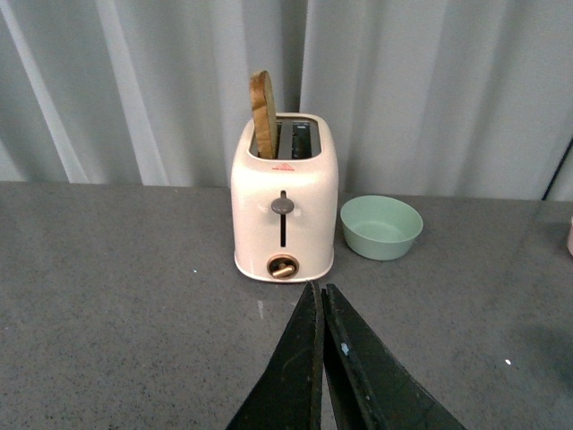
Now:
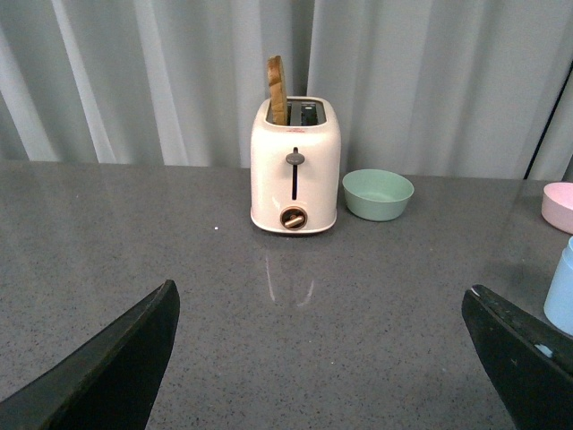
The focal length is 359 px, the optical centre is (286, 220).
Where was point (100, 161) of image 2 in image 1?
[70, 180]
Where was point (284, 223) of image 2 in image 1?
[271, 273]
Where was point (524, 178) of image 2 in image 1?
[544, 198]
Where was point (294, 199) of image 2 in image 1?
[282, 246]
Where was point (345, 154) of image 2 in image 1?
[343, 173]
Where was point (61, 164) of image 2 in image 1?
[26, 185]
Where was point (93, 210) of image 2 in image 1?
[56, 247]
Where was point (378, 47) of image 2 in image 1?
[382, 54]
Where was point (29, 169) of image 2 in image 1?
out of view
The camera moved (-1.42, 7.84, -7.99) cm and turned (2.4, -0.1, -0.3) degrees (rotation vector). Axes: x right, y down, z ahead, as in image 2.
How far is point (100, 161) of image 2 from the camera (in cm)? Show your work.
In image 1: (70, 180)
Lens distortion: small
Without the rotation = (70, 180) rotated by (-2.4, 0.1, 0.3) degrees = (72, 194)
Shift in y = 194 - 161 = 33 px
Pixels from centre = 194 - 220 = -26 px
Depth = (focal length * move down - pixels from centre * move ahead) / shift = (359 * 7.84 - (-26) * (-7.99)) / 33 = (2814.56 - 207.74) / 33 = 2606.82 / 33 = 79.0 cm
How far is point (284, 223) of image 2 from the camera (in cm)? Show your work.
In image 1: (271, 273)
Lens distortion: small
Without the rotation = (271, 273) rotated by (-2.4, 0.1, 0.3) degrees = (271, 288)
Shift in y = 288 - 223 = 65 px
Pixels from centre = 288 - 220 = 68 px
Depth = (focal length * move down - pixels from centre * move ahead) / shift = (359 * 7.84 - 68 * (-7.99)) / 65 = (2814.56 - (-543.32)) / 65 = 3357.88 / 65 = 51.7 cm
